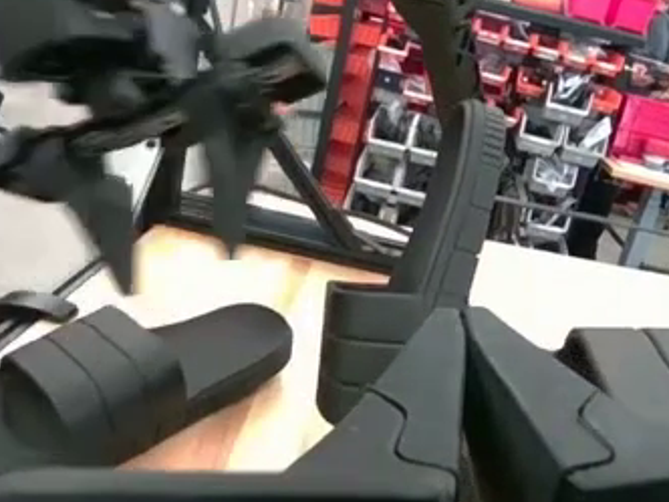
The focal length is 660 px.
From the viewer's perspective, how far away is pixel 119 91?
12.80 inches

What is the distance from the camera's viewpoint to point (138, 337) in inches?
16.53

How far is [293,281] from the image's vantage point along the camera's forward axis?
0.67 m

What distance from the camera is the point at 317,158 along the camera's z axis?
2499 millimetres

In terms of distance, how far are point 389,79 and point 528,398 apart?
2242mm

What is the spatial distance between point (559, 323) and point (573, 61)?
1.51 meters

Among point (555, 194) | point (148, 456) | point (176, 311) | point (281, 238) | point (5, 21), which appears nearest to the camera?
point (5, 21)

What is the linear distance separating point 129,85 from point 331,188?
2136 millimetres

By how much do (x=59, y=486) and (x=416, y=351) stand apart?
0.180 feet

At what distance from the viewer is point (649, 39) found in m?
2.00

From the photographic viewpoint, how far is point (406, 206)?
85.49 inches

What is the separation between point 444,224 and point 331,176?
6.968 feet

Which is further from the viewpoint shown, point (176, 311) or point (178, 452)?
point (176, 311)

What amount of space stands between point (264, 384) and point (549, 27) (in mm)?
1827

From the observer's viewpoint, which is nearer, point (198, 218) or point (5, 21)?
point (5, 21)

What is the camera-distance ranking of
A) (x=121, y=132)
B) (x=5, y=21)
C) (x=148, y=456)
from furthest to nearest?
(x=148, y=456), (x=121, y=132), (x=5, y=21)

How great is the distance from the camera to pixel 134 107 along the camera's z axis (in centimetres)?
33.1

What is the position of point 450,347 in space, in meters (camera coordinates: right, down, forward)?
(0.016, 0.013, 0.086)

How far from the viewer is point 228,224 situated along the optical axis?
317 mm

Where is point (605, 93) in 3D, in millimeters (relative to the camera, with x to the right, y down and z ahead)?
(873, -506, 1993)

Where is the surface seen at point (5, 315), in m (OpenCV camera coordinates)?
(-0.252, 0.049, 0.525)

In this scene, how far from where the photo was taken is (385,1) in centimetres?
219.1

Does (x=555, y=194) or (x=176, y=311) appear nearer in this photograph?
(x=176, y=311)
